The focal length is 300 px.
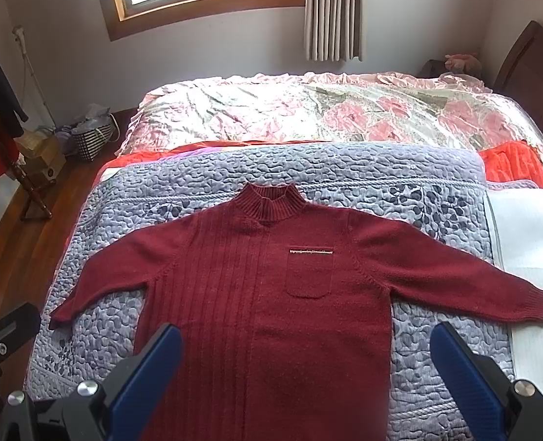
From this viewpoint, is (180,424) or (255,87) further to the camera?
(255,87)

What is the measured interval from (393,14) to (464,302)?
1866 mm

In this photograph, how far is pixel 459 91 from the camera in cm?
117.6

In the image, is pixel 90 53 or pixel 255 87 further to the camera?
pixel 90 53

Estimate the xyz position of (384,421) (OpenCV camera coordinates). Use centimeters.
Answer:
(17.6, 32.4, 37.8)

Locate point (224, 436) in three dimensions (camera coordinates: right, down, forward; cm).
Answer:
(-9.1, 36.0, 40.6)

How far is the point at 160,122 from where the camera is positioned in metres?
1.324

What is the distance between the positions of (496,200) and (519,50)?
128.4 cm

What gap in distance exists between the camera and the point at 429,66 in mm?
1696

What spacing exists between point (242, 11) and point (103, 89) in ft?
4.168

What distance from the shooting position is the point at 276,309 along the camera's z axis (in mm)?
521

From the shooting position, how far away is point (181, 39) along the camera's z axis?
178.6 centimetres

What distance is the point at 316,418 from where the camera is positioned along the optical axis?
0.405 metres

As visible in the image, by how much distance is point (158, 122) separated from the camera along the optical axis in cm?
132.4

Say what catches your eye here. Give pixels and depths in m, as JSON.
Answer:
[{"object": "floral bedcover", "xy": [330, 111], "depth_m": 1.254}]

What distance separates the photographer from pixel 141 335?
20.00 inches

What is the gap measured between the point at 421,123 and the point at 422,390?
1084 millimetres

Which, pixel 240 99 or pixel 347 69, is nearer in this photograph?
pixel 240 99
